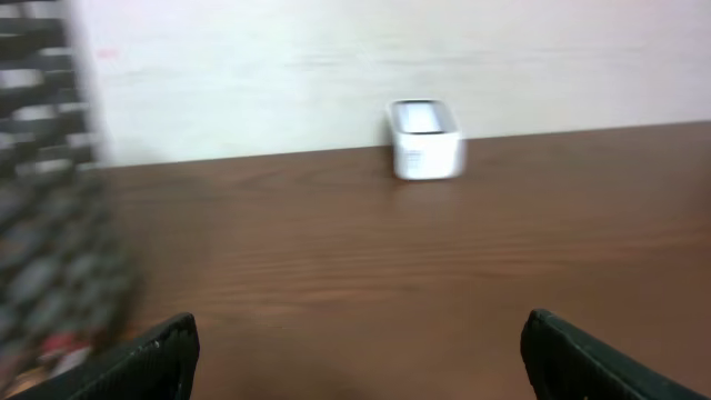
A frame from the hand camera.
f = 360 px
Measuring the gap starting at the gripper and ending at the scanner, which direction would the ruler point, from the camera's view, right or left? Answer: Right
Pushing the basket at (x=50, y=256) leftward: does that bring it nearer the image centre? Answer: No
